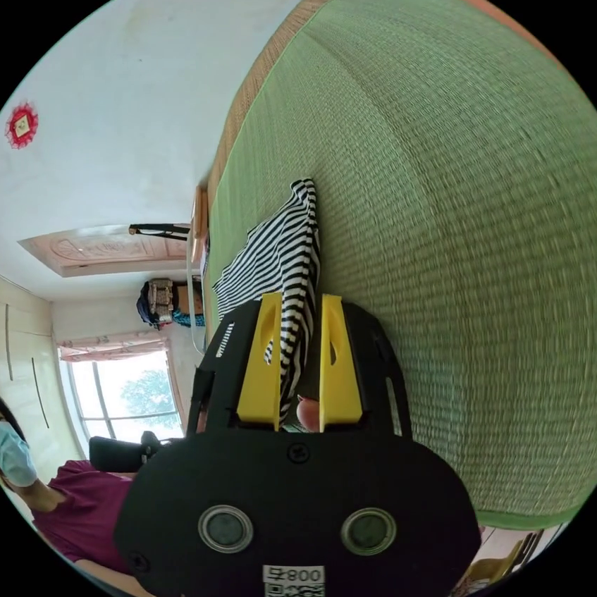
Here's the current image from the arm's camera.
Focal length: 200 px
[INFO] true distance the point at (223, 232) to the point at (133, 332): 11.8 feet
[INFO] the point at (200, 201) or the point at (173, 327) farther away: The point at (173, 327)
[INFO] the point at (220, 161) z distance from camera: 2.7 feet
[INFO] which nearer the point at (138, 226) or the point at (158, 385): The point at (138, 226)
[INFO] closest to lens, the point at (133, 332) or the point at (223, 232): The point at (223, 232)
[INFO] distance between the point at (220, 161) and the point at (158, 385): 13.6 feet
